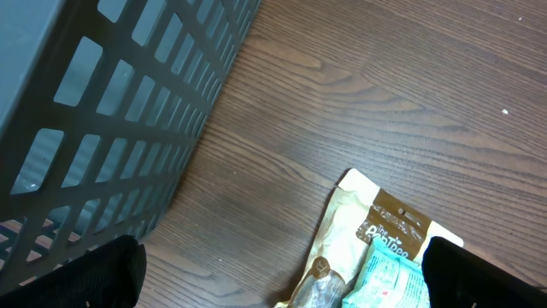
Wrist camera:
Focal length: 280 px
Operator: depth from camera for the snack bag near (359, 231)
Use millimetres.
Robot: 304 millimetres from the camera.
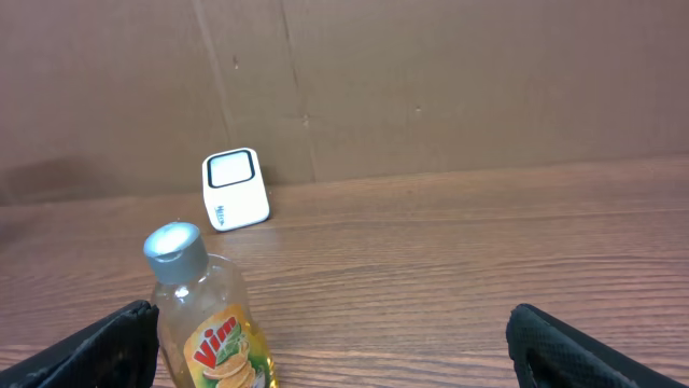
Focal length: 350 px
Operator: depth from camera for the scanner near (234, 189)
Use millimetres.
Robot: 519 millimetres from the camera.
